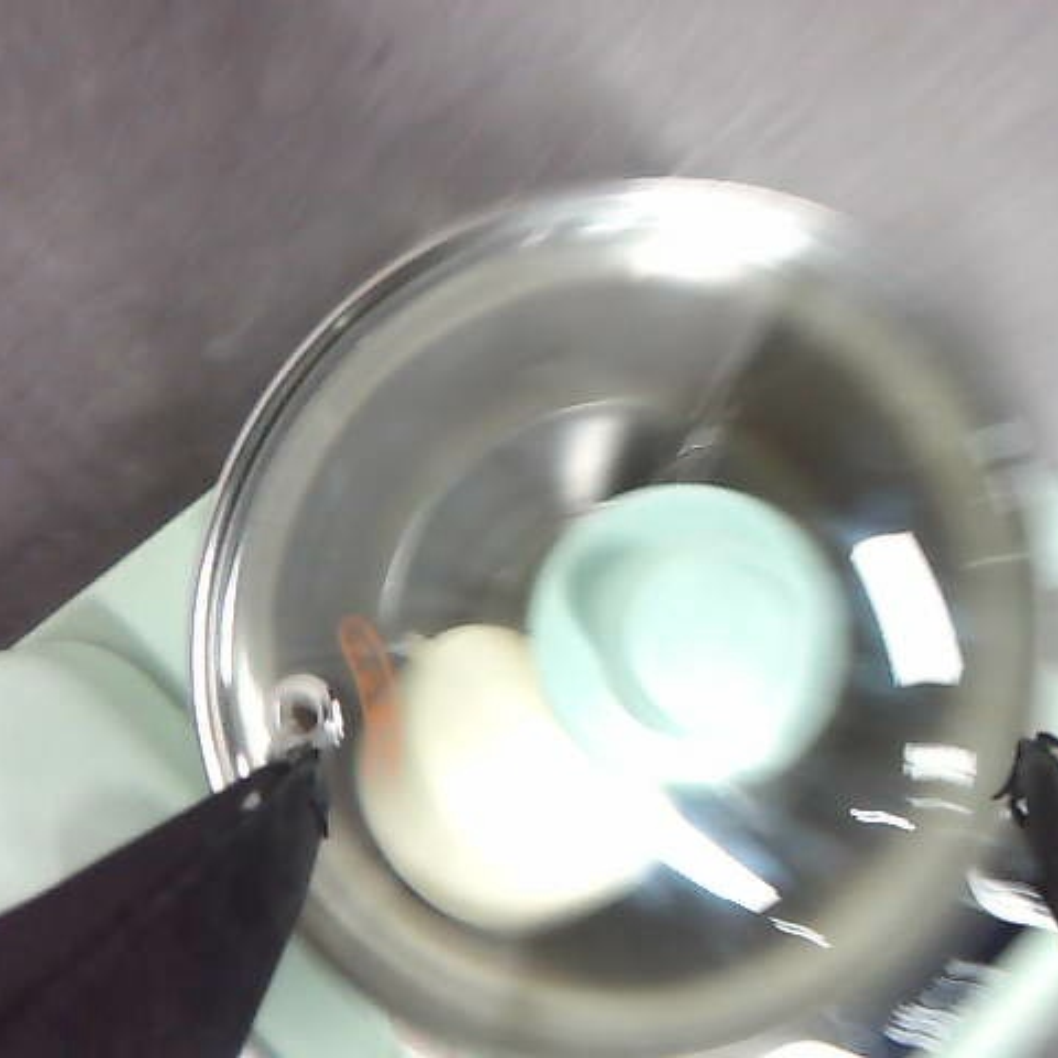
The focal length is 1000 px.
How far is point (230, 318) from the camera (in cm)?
30.6
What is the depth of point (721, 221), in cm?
17.9
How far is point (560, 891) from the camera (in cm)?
18.7
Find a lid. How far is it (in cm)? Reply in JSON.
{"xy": [627, 519], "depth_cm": 15.6}
